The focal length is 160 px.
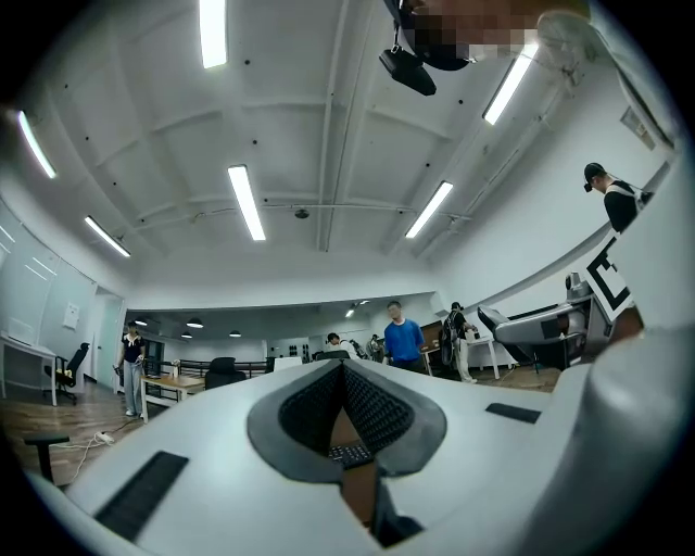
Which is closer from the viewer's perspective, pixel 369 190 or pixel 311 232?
pixel 369 190

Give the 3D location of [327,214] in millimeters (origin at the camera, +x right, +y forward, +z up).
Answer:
(-358, 2976, 1219)

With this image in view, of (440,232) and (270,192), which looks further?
(440,232)

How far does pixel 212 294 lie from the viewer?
2923 millimetres

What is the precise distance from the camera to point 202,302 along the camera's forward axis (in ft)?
9.20

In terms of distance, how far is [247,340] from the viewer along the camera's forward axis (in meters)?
4.79

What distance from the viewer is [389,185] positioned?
8.590 feet

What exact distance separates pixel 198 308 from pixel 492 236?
6.30 meters

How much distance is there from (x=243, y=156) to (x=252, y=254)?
2.15 metres

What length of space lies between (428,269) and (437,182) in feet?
8.32

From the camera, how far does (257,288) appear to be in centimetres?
322.0

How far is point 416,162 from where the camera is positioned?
7.236 ft

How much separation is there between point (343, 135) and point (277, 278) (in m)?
2.91

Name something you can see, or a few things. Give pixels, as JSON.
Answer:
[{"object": "keyboard", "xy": [350, 454]}]

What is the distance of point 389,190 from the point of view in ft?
8.94

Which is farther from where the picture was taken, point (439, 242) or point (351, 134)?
point (439, 242)

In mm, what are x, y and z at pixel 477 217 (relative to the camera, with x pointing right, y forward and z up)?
(2866, 2892, 1330)

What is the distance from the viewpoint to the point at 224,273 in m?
3.17
